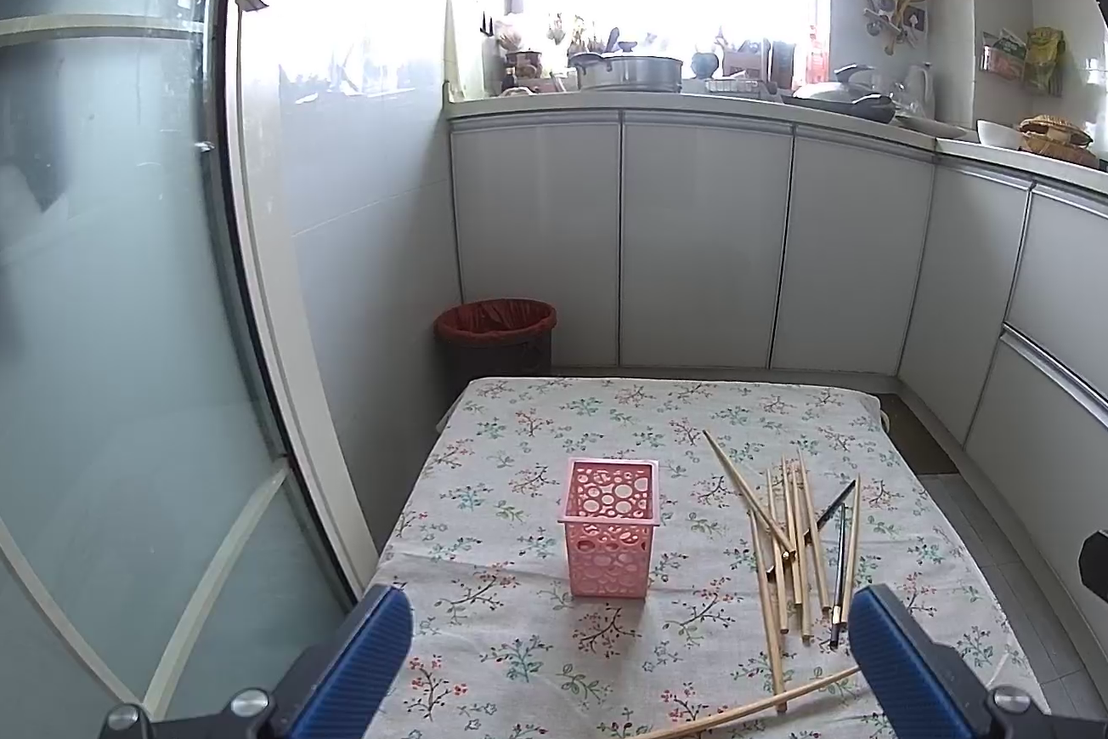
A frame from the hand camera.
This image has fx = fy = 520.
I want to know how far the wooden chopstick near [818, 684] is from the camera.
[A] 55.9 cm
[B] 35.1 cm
B
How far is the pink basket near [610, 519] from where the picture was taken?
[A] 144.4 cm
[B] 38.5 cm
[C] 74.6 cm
B
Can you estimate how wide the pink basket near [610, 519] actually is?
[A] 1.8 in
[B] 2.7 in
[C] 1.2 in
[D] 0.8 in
B
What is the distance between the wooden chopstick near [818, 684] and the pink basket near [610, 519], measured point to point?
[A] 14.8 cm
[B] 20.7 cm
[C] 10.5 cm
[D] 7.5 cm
B
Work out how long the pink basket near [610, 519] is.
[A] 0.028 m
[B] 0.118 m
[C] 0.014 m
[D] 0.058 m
B
